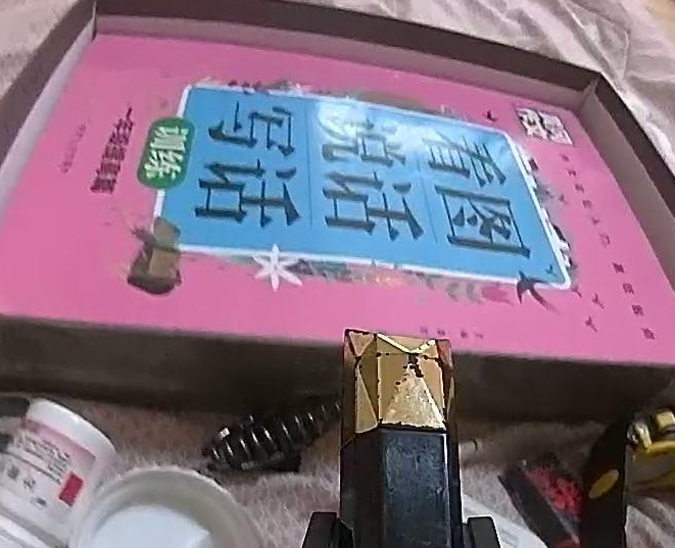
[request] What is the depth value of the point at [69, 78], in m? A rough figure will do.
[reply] 0.28 meters
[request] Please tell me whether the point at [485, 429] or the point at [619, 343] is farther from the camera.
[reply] The point at [619, 343]
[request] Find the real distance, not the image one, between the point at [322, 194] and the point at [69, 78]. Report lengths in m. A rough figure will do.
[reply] 0.14 meters
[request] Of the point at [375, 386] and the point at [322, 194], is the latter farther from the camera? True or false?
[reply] True
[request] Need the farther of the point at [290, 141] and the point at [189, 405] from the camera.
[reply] The point at [290, 141]
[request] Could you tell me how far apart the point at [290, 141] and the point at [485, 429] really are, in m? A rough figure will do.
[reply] 0.15 meters
